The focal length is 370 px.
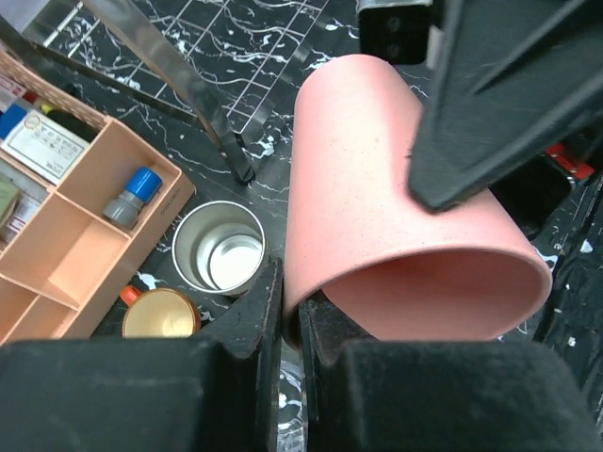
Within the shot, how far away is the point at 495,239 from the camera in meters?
0.09

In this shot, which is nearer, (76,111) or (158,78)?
(76,111)

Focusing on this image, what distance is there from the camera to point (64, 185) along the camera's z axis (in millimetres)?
323

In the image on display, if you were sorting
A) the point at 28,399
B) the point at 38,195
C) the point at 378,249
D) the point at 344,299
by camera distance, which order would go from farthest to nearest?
the point at 38,195, the point at 344,299, the point at 378,249, the point at 28,399

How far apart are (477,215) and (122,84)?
0.46m

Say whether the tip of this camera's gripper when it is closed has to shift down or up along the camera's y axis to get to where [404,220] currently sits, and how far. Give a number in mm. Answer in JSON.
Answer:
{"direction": "up", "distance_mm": 21}

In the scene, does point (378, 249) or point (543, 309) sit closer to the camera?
point (378, 249)

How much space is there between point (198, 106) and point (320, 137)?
0.16 meters

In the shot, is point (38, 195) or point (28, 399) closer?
point (28, 399)

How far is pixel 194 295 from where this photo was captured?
37.4 cm

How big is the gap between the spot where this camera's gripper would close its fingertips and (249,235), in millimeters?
242

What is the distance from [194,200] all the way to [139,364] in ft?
1.26

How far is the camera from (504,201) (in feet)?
0.64

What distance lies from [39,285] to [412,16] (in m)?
0.36

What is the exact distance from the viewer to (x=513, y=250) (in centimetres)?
9.2

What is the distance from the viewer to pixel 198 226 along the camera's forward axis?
329 mm

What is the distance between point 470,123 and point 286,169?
31.1 centimetres

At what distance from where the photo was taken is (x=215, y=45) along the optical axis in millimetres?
461

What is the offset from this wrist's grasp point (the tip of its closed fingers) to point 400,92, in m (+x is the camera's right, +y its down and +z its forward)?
(0.047, -0.076, 0.007)

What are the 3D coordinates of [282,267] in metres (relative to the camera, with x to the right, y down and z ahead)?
(-0.005, 0.015, 0.140)

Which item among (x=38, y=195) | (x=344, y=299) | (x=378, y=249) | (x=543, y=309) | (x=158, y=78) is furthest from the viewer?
(x=158, y=78)

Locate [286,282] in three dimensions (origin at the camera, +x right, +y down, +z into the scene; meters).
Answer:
(-0.002, 0.017, 0.118)

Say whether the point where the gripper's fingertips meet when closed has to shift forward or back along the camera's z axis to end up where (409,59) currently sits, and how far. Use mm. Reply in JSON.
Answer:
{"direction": "forward", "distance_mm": 67}

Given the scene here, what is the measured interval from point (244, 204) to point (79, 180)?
157 mm

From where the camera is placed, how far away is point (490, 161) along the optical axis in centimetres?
9.5

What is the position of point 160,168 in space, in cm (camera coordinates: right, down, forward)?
(-14.6, -6.6, 40.2)

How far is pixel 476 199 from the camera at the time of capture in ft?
0.34
